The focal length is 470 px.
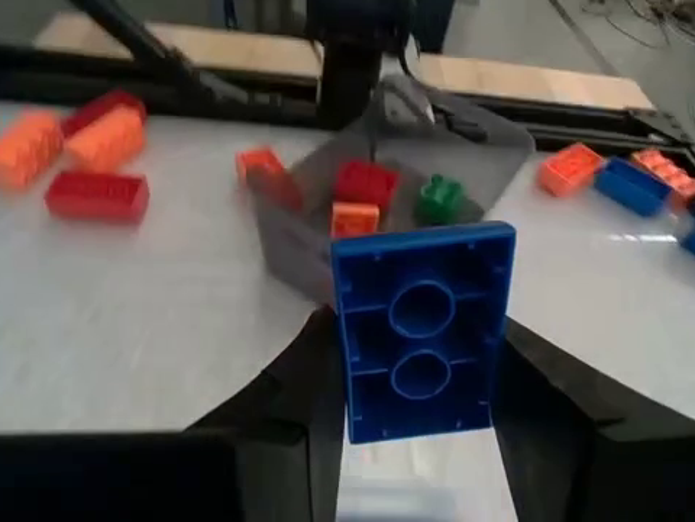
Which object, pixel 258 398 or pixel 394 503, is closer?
pixel 258 398

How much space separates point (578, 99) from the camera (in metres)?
0.568

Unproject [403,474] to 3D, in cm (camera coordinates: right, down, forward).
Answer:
(3.2, 12.3, 26.8)

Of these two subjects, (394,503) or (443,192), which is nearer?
(394,503)

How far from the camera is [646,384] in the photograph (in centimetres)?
32.4

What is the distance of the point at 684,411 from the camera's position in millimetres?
314

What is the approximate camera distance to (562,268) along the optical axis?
386 millimetres

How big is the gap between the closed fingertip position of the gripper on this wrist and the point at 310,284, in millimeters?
224

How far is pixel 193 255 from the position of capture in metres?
0.352

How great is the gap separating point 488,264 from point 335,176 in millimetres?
327

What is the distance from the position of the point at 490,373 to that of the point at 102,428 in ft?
0.828

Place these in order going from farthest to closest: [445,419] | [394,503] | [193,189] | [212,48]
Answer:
[212,48], [193,189], [394,503], [445,419]

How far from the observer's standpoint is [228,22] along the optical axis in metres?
1.871

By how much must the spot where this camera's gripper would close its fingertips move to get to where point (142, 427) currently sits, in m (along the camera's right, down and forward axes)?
(-0.130, 0.076, 0.161)

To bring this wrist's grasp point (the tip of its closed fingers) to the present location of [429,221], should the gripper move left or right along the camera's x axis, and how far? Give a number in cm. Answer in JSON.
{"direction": "right", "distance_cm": 5.7}

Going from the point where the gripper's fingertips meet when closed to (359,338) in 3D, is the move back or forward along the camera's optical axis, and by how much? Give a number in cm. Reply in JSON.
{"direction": "back", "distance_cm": 1.9}

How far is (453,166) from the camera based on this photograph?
439 millimetres

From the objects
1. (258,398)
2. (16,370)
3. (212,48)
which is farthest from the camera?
(212,48)

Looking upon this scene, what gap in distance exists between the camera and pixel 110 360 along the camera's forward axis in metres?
0.293

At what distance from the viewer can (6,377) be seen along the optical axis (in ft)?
0.915

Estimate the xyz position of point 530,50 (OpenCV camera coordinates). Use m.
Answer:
(0.976, -1.122, 2.452)

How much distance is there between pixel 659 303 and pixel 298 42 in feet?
1.584

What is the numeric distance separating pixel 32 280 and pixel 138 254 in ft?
0.224

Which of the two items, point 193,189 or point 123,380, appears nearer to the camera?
point 123,380

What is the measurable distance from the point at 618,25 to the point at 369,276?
3.623m

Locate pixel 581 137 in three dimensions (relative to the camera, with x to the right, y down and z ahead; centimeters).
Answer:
(24.8, -13.1, 48.7)
